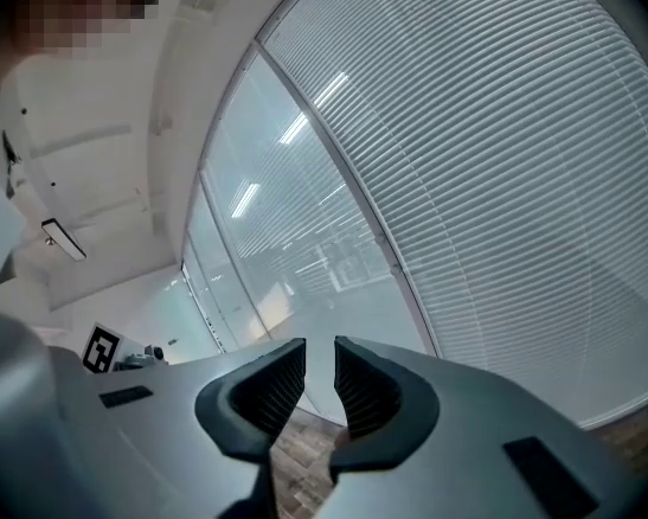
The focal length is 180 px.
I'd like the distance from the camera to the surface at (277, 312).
around 1111 millimetres
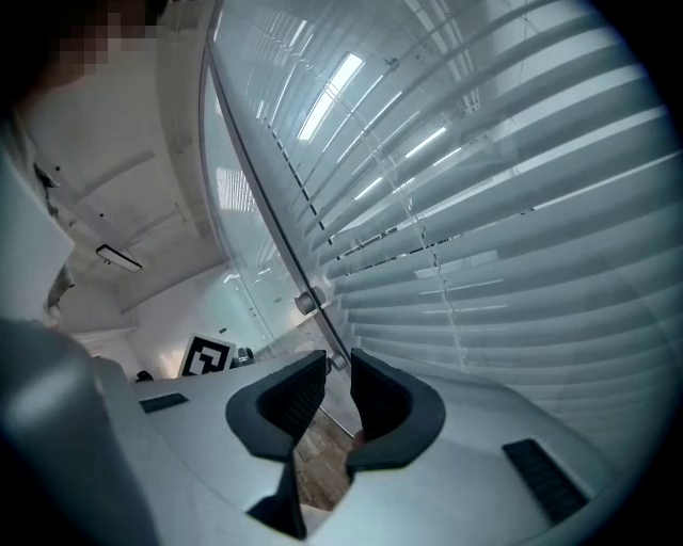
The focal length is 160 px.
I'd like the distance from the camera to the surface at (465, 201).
around 69 millimetres
